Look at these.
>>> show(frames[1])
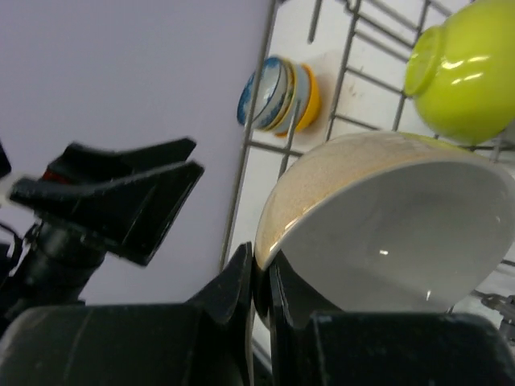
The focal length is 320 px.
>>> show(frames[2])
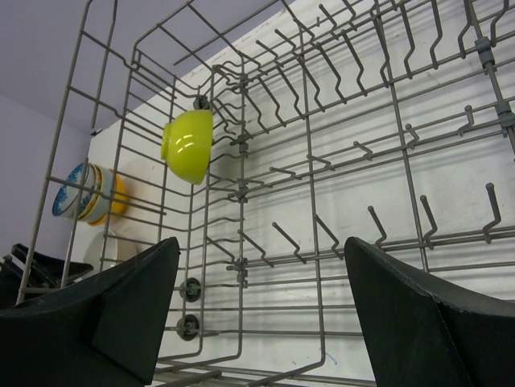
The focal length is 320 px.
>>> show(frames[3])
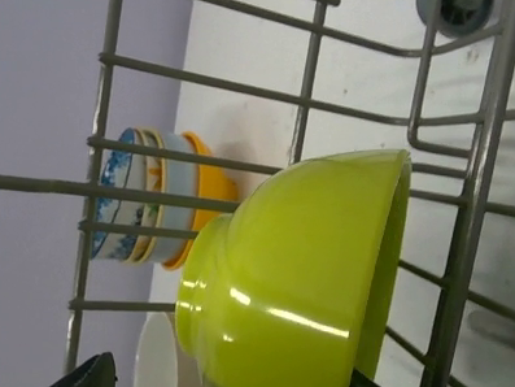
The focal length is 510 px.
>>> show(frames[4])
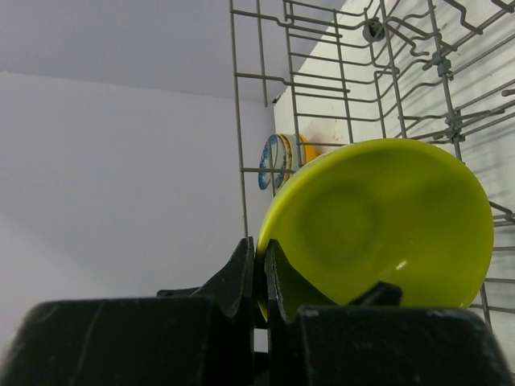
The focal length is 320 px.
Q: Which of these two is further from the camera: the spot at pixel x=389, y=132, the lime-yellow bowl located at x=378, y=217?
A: the spot at pixel x=389, y=132
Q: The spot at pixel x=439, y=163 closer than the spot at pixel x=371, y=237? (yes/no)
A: yes
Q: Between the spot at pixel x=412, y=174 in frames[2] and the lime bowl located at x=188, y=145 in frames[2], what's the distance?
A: 27.6 cm
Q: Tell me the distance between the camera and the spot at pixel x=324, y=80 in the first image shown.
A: 53.2 cm
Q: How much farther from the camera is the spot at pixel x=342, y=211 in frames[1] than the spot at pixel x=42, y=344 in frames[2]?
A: 11.7 cm
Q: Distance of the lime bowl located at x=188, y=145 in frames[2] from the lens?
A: 42.0 cm
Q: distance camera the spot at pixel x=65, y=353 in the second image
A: 6.7 cm
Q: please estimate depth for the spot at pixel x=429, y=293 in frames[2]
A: 7.7 cm
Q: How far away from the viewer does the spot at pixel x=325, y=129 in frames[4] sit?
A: 65.7 cm
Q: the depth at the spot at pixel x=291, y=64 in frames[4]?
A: 41.7 cm
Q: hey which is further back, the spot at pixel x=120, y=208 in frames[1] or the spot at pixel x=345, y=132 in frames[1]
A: the spot at pixel x=345, y=132 in frames[1]
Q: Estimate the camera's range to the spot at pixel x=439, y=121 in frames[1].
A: 24.5 cm
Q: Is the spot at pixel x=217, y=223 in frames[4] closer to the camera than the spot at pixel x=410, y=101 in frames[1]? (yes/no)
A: no
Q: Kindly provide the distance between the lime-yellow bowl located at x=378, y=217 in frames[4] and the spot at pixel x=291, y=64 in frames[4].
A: 30.2 cm
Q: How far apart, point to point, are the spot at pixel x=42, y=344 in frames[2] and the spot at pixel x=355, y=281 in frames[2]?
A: 10.6 cm
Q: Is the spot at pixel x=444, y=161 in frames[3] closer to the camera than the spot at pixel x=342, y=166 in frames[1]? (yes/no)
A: no
